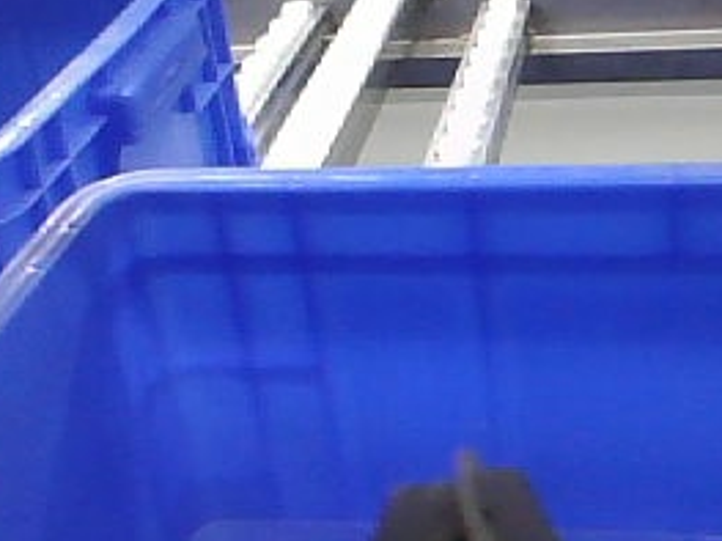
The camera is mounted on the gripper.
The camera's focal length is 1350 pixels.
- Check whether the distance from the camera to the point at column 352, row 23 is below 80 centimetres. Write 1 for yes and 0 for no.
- 0
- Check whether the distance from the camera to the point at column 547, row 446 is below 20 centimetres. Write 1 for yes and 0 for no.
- 0
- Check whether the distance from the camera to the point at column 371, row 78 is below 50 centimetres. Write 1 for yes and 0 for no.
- 0
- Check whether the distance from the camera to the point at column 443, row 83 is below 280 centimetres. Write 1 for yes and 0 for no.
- 1
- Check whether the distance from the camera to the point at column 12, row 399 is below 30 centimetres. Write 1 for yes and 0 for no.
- 0
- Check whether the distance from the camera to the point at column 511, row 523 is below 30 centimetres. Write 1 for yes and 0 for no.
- 1
